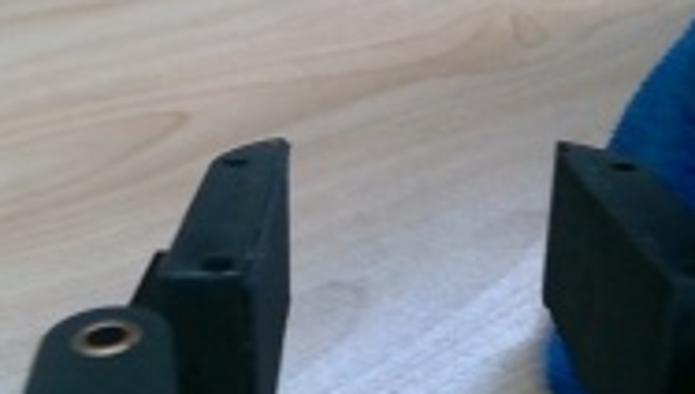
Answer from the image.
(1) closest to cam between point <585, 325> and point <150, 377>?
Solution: Point <150, 377>
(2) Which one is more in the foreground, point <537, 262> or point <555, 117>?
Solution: Point <537, 262>
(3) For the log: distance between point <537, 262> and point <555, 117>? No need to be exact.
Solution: 5 cm
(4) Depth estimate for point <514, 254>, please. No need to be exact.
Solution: 19 cm
